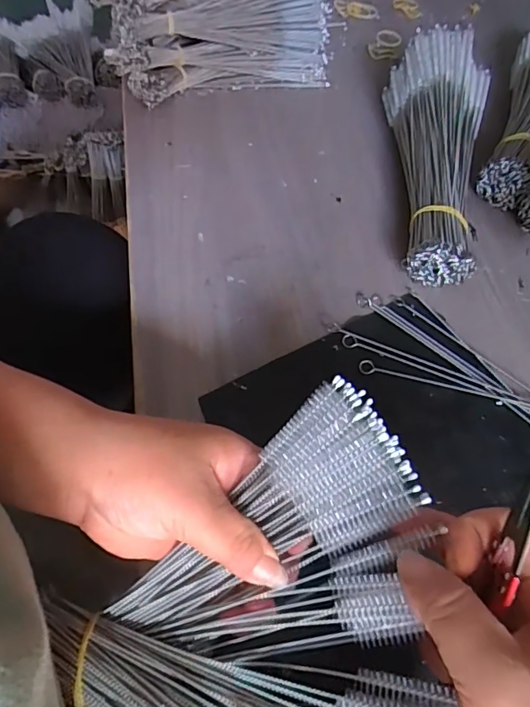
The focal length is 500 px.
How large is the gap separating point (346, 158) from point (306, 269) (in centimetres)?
14.6

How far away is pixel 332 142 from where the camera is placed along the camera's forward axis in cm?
49.9

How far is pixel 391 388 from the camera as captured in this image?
1.166ft

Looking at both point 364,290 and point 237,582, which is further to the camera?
point 364,290

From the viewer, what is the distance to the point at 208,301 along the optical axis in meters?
0.391

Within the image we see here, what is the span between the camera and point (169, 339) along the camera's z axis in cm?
37.0

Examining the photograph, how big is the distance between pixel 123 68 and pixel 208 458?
0.441 metres

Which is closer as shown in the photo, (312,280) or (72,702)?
(72,702)

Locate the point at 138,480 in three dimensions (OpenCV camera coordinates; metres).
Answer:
(-0.057, 0.057, 0.222)

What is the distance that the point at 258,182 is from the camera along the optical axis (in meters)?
0.460

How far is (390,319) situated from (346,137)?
0.222 m

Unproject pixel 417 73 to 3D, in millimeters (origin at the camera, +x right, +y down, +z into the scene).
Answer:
(140, -258, 456)

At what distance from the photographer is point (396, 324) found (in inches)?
15.21

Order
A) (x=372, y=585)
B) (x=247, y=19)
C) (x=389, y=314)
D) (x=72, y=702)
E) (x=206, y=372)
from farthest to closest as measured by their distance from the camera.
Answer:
(x=247, y=19) > (x=389, y=314) > (x=206, y=372) > (x=72, y=702) > (x=372, y=585)

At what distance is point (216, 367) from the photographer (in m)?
0.357

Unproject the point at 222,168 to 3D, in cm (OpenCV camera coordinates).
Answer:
(-4.0, -17.5, 47.0)

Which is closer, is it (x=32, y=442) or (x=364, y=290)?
(x=32, y=442)

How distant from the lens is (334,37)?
1.967 ft

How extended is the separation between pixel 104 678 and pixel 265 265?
11.73 inches

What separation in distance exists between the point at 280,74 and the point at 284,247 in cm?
24.0

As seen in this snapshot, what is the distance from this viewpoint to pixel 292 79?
1.772ft

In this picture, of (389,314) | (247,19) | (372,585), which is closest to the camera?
(372,585)

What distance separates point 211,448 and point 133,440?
38 mm
